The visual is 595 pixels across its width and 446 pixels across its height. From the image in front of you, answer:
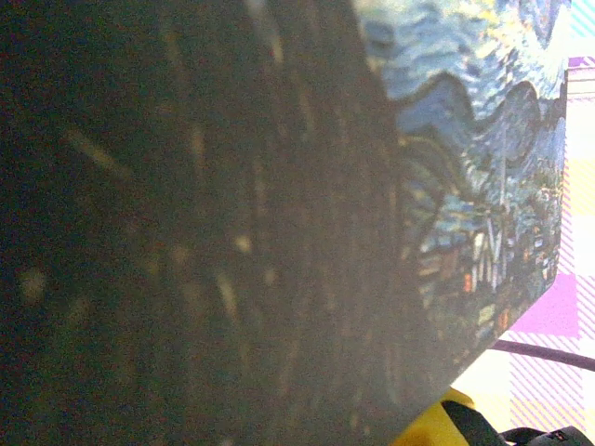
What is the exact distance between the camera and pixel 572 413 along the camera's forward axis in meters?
0.485

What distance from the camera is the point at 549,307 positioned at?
0.523 m

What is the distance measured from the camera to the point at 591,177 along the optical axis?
0.550m

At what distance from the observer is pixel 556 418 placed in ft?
1.601

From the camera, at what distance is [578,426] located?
48.0cm

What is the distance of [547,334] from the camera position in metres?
0.515

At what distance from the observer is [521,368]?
1.683 ft

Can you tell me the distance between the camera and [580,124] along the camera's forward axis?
0.572 metres
